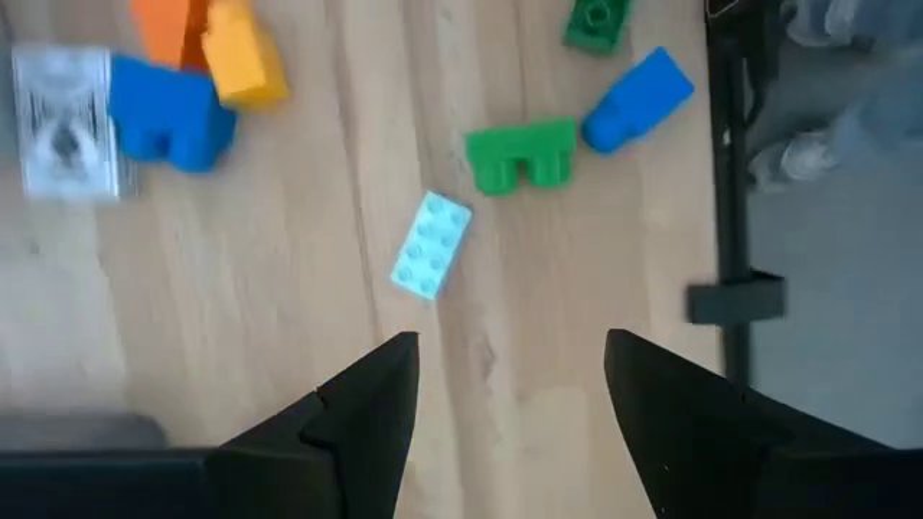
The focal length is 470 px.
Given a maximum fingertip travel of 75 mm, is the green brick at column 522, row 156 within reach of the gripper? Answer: No
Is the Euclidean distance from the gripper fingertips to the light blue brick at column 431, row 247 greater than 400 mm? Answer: No
